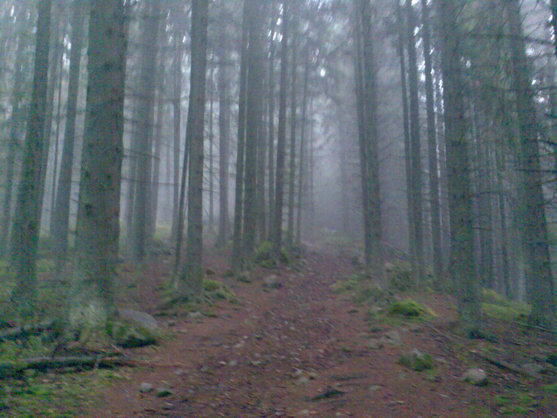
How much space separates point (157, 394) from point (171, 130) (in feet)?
87.1

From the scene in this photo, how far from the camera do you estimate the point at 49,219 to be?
1219 inches

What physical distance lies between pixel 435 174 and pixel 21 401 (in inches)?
568

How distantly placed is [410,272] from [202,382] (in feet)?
35.9

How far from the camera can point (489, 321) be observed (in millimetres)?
10539

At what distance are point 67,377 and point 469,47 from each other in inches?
452

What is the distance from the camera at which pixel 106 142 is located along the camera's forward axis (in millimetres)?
8117

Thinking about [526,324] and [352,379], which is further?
[526,324]

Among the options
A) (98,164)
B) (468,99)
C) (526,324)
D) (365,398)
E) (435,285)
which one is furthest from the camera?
(435,285)

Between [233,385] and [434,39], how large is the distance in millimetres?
13108

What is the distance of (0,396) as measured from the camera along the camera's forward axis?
5277mm

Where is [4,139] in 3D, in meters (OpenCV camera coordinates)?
(-10.01, -2.54, 16.39)

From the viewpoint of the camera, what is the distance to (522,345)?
28.3 ft

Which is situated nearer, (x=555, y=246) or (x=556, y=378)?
(x=556, y=378)

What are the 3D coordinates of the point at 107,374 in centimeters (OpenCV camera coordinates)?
(-243, 235, 638)

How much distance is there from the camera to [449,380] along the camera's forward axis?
660 centimetres

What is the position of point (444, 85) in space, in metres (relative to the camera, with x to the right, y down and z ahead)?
(3.47, -2.59, 9.40)

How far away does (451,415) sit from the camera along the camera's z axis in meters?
5.46

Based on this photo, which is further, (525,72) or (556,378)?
(525,72)

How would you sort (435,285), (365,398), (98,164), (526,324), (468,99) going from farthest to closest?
(435,285) → (468,99) → (526,324) → (98,164) → (365,398)

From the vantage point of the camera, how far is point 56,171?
19938 millimetres

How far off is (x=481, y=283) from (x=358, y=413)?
14.3 m

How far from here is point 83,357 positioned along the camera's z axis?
258 inches
